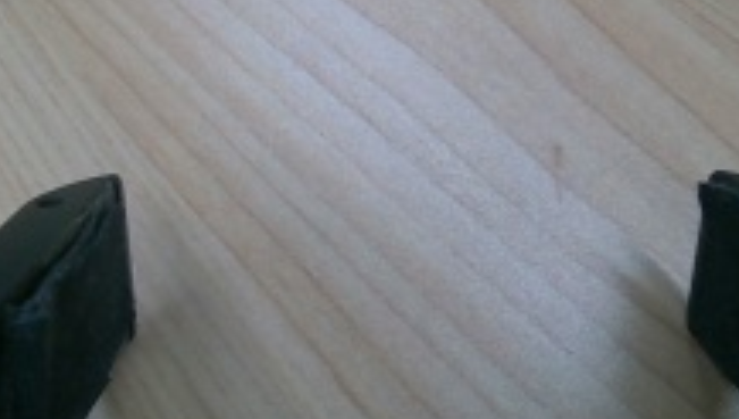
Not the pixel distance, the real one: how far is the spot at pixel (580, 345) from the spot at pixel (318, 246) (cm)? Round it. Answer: It comes to 4 centimeters.
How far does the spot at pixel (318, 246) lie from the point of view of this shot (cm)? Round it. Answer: I'd say 11 centimeters.
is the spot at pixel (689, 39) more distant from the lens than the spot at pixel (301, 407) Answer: Yes
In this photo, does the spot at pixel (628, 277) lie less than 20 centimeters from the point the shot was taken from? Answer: Yes
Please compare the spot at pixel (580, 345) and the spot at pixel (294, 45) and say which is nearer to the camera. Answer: The spot at pixel (580, 345) is the nearer one.
